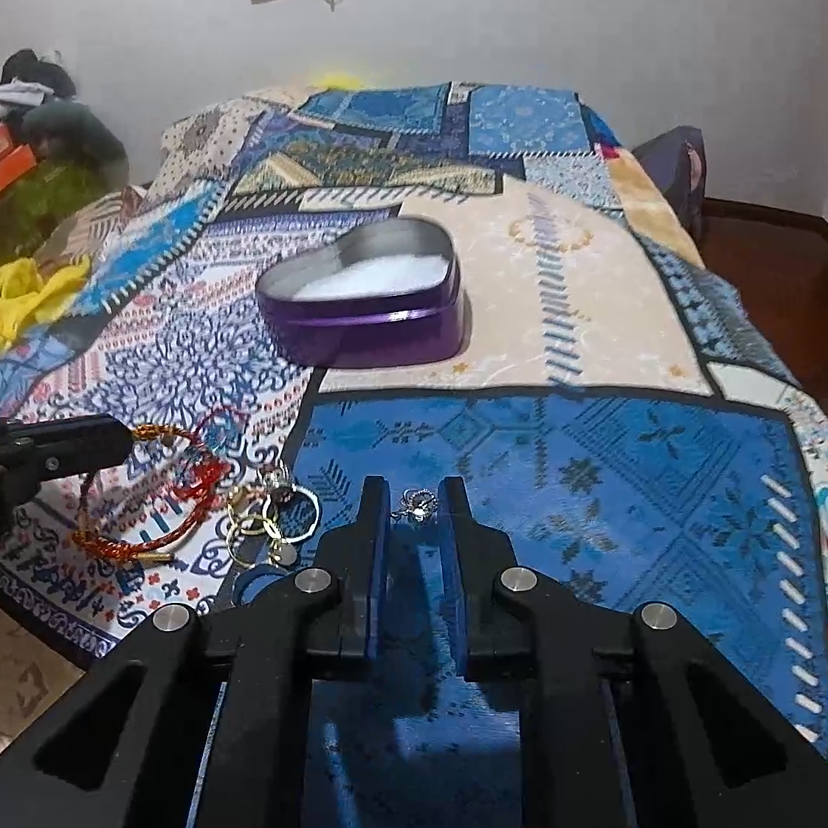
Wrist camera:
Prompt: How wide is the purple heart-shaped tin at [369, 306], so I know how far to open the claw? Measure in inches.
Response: 3.5 inches or so.

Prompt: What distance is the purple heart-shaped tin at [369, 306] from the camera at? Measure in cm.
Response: The purple heart-shaped tin at [369, 306] sits about 17.8 centimetres away.

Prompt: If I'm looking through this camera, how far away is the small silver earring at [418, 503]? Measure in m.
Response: Its depth is about 0.140 metres.

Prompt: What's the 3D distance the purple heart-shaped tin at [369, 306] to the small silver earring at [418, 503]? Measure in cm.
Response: Roughly 8.0 centimetres in a straight line.

